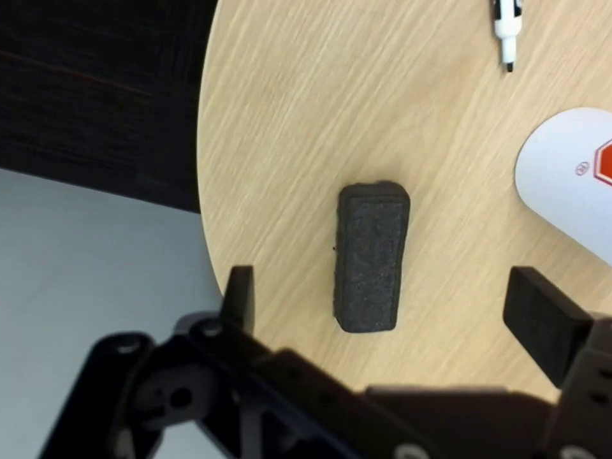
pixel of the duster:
(373, 254)
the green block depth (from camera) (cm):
can't see any green block
